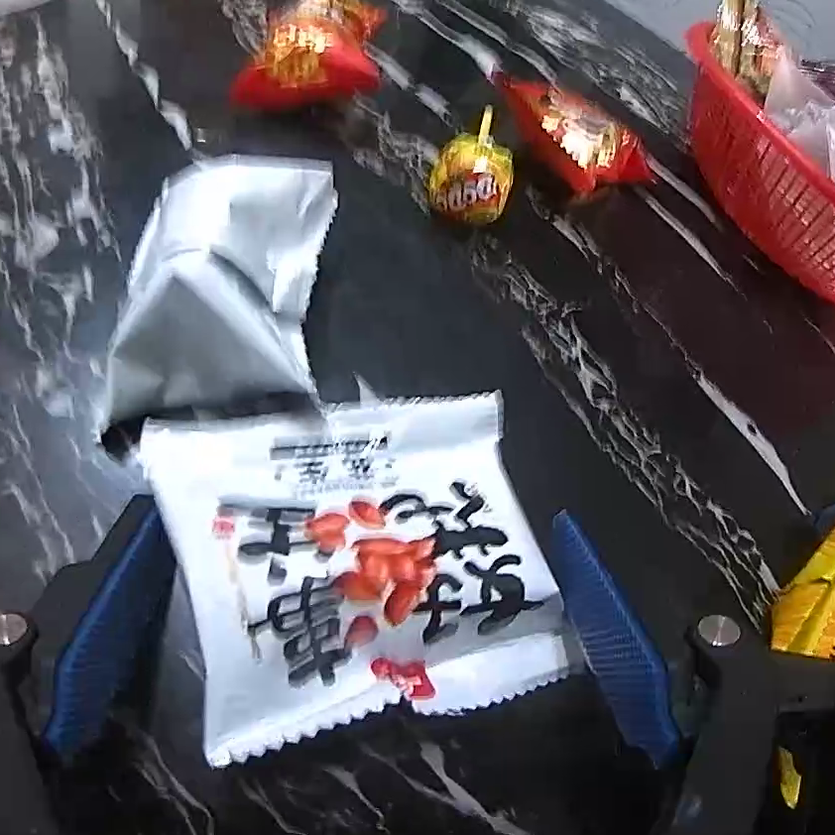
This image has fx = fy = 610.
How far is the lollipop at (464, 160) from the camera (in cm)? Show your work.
Actual size ≈ 2.4 cm
Opposite edges: (438, 152), (513, 177)
Apparent size = sqrt((513 - 438)^2 + (177 - 152)^2) = 79 px
Depth = focal length * actual size / apparent size = 610 * 2.4 / 79 = 18.5 cm
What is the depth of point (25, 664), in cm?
6.2
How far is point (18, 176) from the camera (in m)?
0.17
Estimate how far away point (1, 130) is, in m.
0.18
